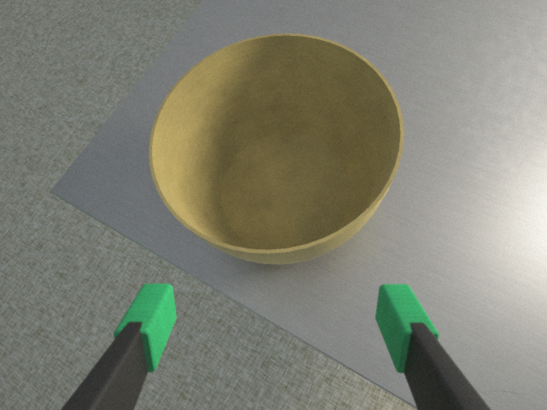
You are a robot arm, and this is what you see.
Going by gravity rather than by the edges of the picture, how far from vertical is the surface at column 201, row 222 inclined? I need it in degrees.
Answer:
13
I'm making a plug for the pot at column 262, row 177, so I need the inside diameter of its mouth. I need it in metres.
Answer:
0.248
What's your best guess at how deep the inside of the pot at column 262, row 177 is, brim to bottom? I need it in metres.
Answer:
0.147
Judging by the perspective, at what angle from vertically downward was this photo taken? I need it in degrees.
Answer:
23
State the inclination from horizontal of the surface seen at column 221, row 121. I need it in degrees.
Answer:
74
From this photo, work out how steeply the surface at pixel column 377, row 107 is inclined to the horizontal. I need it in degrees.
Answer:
86
